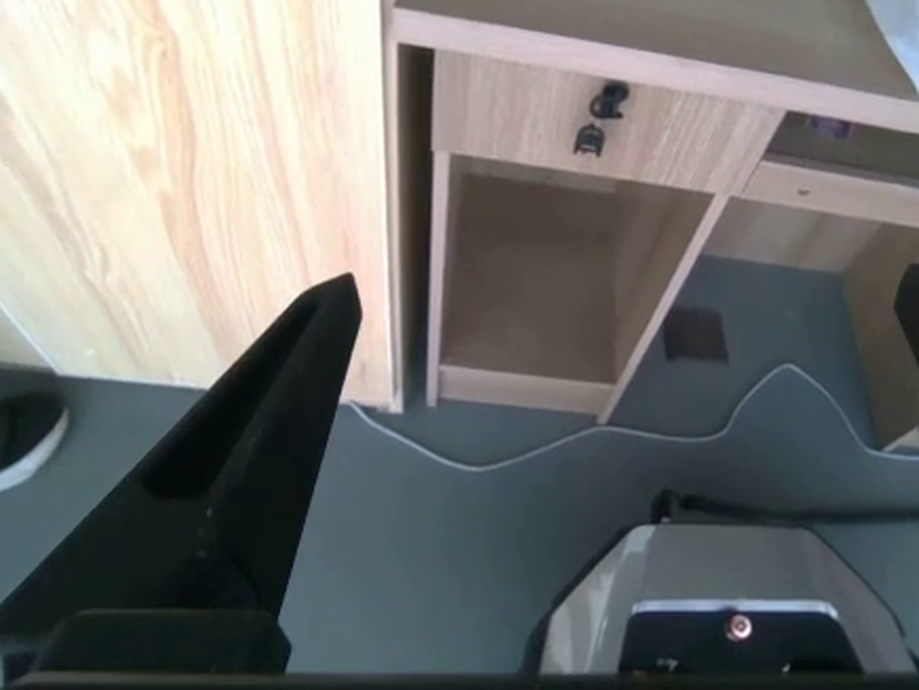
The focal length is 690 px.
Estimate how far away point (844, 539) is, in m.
1.11
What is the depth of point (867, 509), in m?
1.14
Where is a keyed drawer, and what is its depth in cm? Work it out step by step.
Location: (683, 140)
Endpoints: (436, 100), (762, 153)
Span in pixels = √((762 − 436)² + (153 − 100)²) = 330 px
True span ≈ 29.3 cm
Distance from the camera = focal length × true span / span in pixels = 690 × 29.3 / 330 = 61.3 cm
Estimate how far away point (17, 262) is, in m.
0.73
